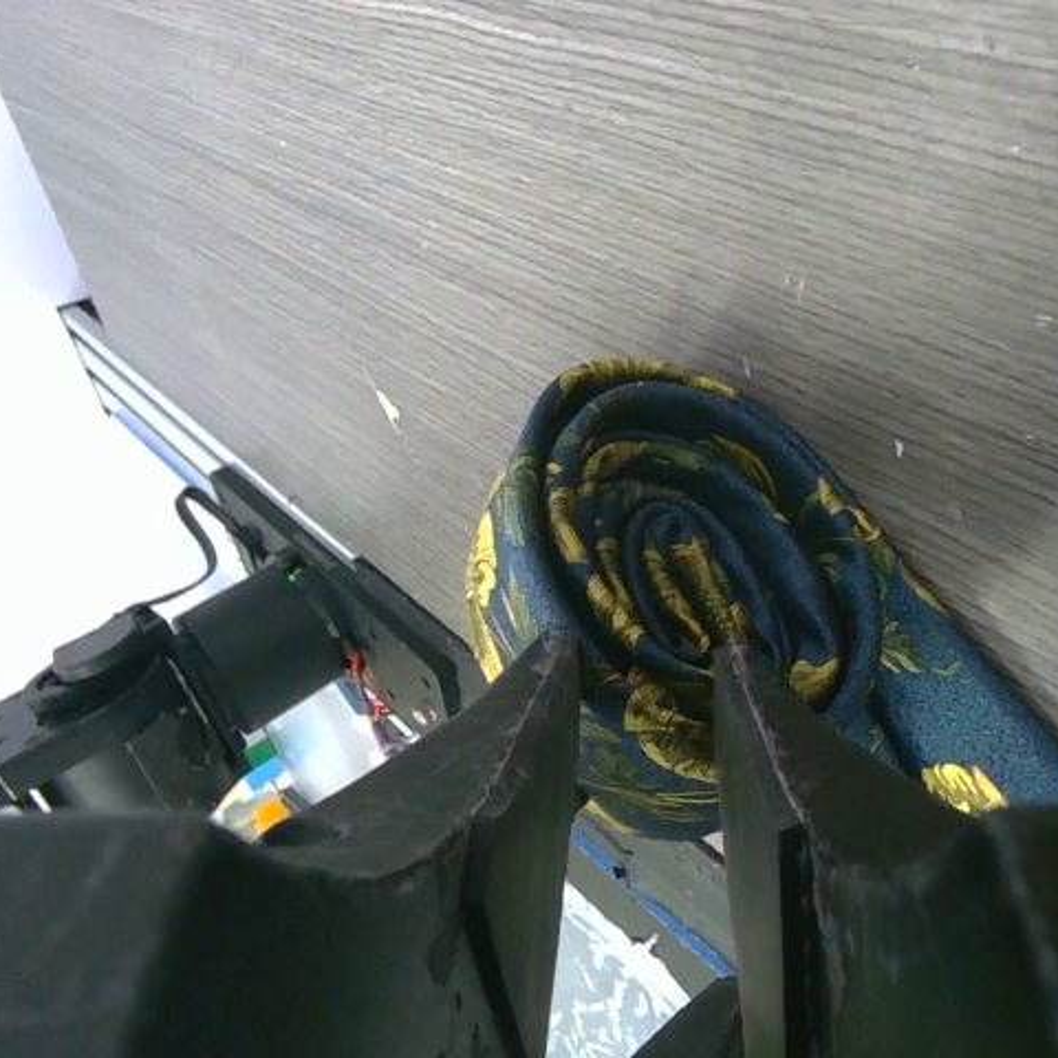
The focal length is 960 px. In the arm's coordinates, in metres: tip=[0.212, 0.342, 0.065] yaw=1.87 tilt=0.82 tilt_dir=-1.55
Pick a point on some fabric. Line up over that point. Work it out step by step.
Fabric: at (677, 534)
Where the gripper would land: (656, 647)
Offset right in the image: about -0.015 m (as if seen from straight overhead; perspective puts the point's pixel right of the landing spot)
Offset up in the image: about 0.003 m
Image right, in the arm's axes = (cos(yaw), sin(yaw)) = (cos(1.87), sin(1.87)) = (-0.295, 0.956)
Image up, in the arm's axes = (-sin(yaw), cos(yaw)) = (-0.956, -0.295)
Move = offset right * image right + offset up * image up = -0.015 * (-0.295, 0.956) + 0.003 * (-0.956, -0.295) = (0.002, -0.015) m
Goal = tip + move = (0.212, 0.342) + (0.002, -0.015) = (0.214, 0.327) m
Length of the move = sqrt(0.002^2 + (-0.015)^2) = 0.015 m
Lined up already (within 0.02 m)? 0.015 < 0.02, so yes
